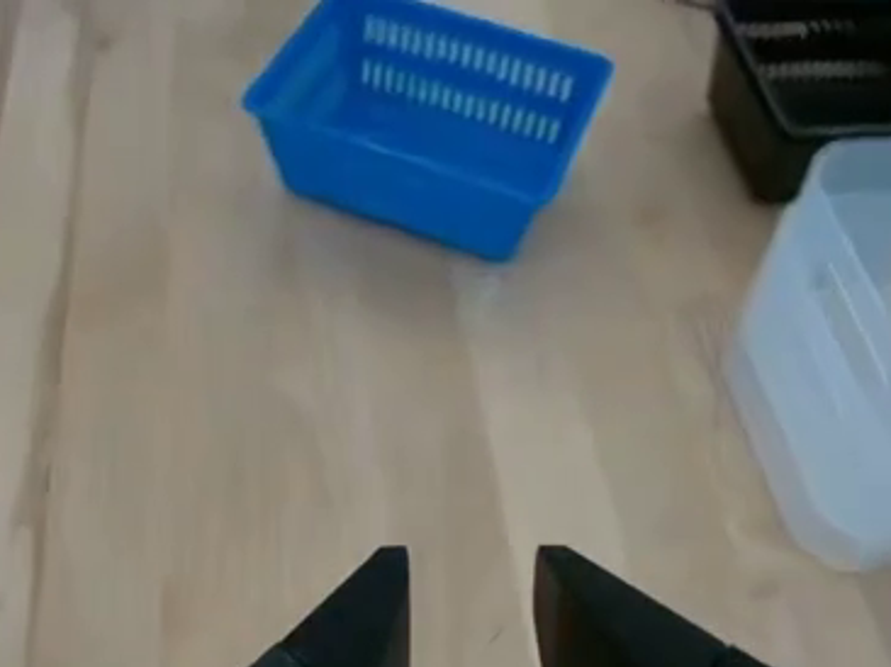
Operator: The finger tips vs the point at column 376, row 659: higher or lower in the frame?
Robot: Higher
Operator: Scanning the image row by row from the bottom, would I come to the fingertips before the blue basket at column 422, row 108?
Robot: Yes
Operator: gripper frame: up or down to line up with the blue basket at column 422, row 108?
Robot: Up
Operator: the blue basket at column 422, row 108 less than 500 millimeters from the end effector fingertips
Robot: Yes
